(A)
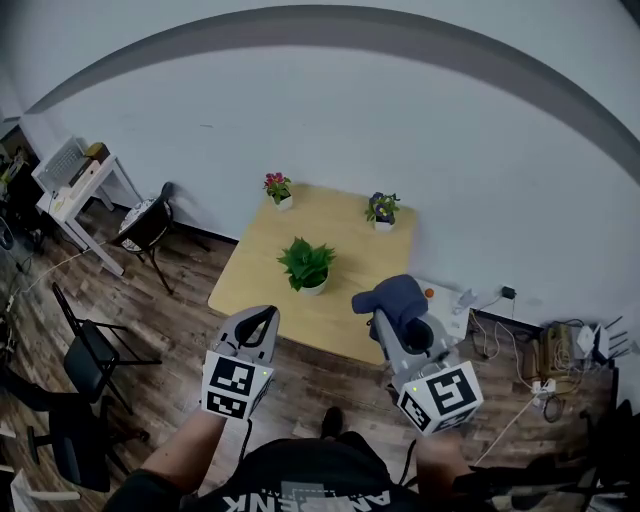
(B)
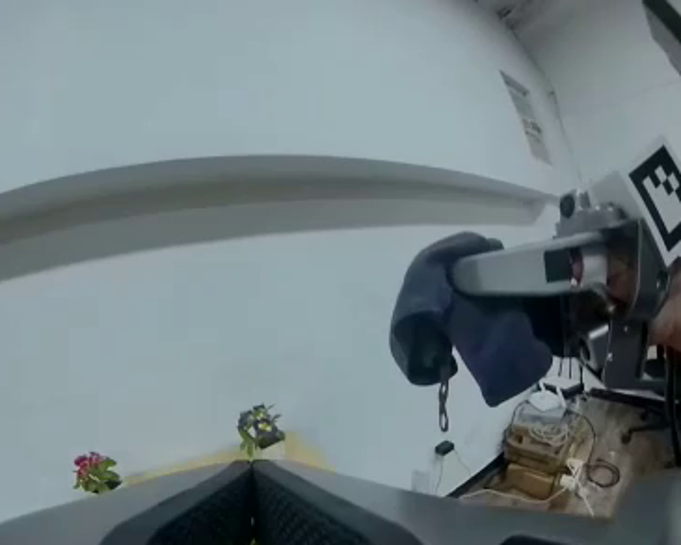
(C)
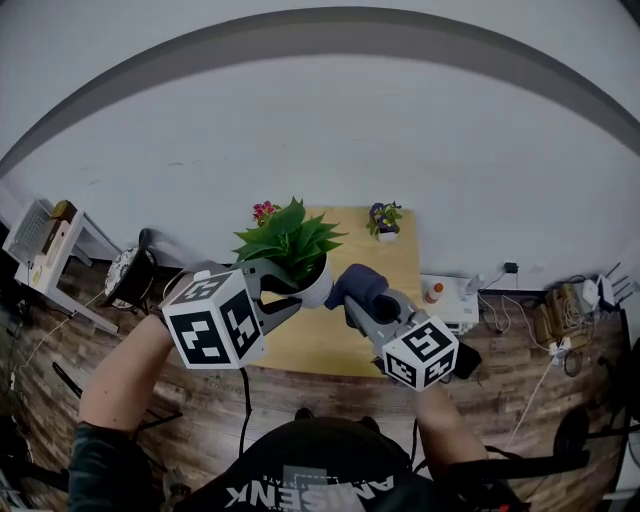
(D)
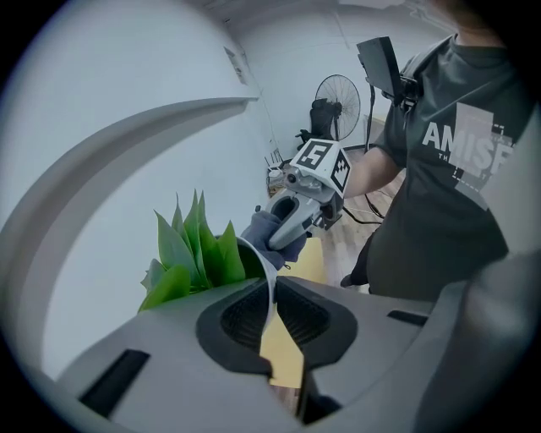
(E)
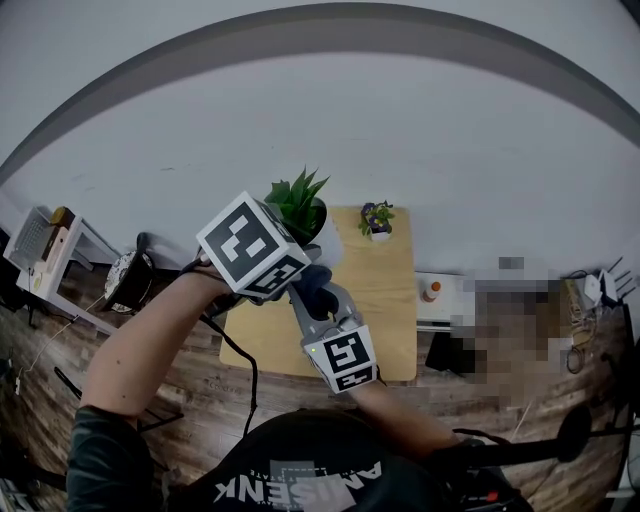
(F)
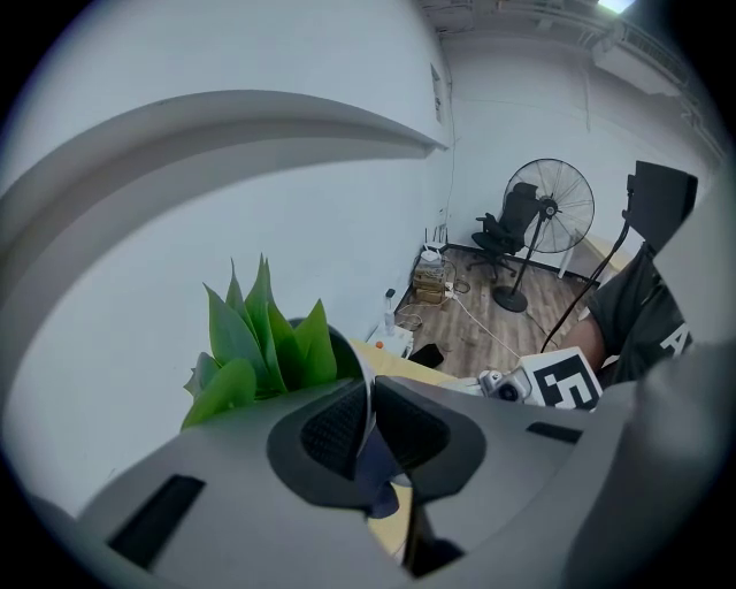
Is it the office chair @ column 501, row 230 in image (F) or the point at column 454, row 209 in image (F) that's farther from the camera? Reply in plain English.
The point at column 454, row 209 in image (F) is the farther one.
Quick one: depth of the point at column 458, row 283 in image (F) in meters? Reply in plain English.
1.949m.
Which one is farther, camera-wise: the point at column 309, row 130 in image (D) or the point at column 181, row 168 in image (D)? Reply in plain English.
It's the point at column 309, row 130 in image (D).
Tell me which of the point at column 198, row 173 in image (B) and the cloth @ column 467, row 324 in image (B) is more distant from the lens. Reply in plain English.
The point at column 198, row 173 in image (B) is deeper.
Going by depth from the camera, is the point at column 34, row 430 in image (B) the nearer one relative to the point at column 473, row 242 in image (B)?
no
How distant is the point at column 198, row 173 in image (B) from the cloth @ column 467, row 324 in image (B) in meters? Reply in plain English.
0.674m
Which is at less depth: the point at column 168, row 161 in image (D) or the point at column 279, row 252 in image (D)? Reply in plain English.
It's the point at column 279, row 252 in image (D).
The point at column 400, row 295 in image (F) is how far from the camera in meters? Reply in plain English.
It's about 1.713m away.
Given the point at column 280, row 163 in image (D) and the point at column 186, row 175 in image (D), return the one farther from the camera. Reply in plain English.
The point at column 280, row 163 in image (D) is more distant.
